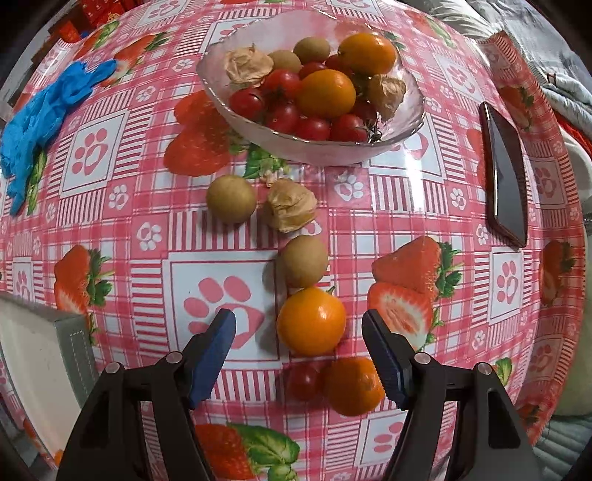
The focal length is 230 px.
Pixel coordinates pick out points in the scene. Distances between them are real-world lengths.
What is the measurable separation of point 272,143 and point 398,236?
0.324 ft

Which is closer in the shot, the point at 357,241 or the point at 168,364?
the point at 168,364

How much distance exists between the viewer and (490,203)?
152 millimetres

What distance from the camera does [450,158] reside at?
15.2 cm

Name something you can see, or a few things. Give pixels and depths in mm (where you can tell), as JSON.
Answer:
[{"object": "dark phone", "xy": [505, 174]}, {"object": "pink checked cloth", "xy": [389, 229], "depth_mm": 141}, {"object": "crumpled blue glove", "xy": [41, 118]}]

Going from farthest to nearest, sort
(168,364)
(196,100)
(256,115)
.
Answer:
(196,100) → (256,115) → (168,364)

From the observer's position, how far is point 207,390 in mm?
71

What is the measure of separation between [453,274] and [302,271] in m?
0.123

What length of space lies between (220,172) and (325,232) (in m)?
0.076

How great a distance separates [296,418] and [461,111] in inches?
12.52

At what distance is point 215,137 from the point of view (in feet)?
0.430

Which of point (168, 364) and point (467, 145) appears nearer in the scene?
point (168, 364)

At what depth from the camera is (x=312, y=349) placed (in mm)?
105

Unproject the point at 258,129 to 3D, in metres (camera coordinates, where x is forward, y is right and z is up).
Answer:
(0.085, -0.017, 0.052)

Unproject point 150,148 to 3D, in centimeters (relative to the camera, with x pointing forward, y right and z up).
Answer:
(12.5, -10.6, 7.4)

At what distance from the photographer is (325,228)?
137mm

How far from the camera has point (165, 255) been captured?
0.125 metres

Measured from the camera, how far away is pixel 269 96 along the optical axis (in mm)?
106
